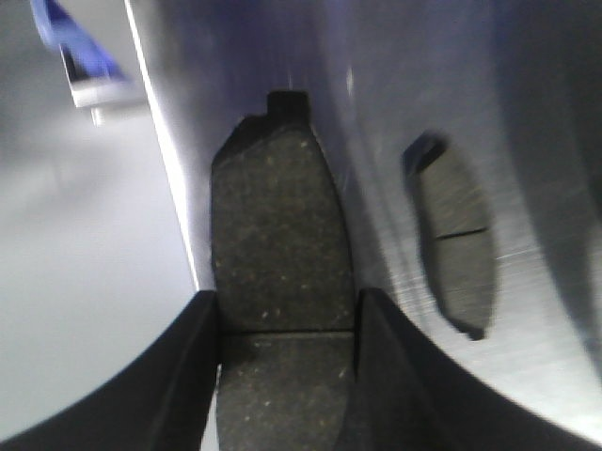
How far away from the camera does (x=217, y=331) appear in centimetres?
11.0

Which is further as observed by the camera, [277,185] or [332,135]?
[332,135]

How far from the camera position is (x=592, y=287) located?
10.99 inches

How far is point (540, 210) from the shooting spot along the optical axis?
0.929ft

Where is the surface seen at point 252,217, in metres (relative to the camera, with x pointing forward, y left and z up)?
(0.115, 0.010, -0.003)

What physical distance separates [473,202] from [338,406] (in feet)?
0.649

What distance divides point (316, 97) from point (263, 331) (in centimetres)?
20.3

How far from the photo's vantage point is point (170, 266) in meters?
1.065

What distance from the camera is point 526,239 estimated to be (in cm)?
28.1

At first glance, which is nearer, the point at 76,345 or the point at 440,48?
the point at 440,48

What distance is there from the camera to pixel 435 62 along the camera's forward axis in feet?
0.961

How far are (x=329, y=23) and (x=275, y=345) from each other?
237 millimetres

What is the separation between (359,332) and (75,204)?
3.637 ft

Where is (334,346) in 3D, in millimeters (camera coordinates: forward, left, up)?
(113, -11, -34)

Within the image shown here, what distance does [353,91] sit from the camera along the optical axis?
0.951ft

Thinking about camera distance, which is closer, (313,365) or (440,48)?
(313,365)

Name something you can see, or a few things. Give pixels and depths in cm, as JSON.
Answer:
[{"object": "steel table", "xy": [395, 76], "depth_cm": 29.2}]

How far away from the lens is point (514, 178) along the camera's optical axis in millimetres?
285
